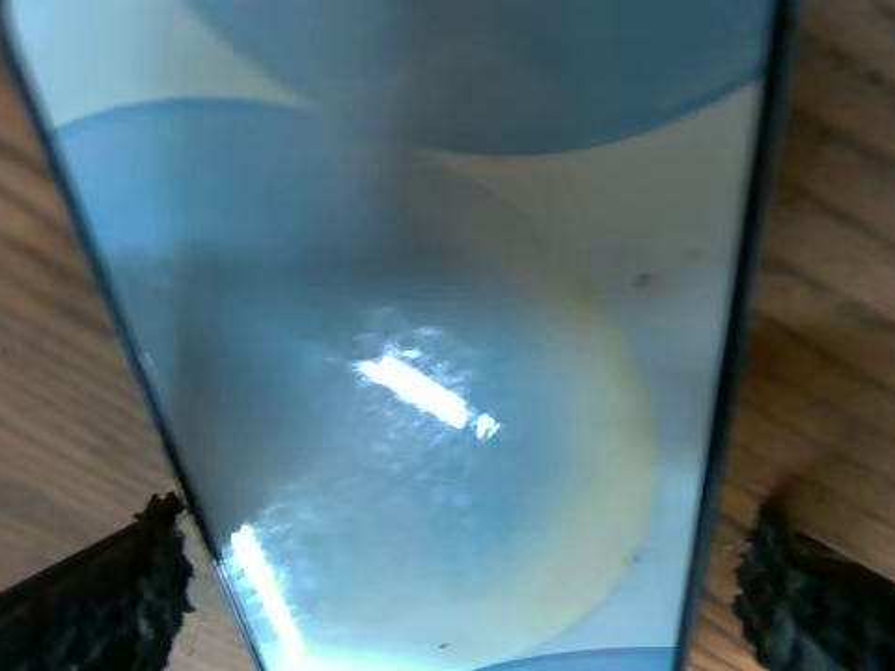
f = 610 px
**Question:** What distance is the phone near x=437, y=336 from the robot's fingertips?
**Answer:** 4.1 cm

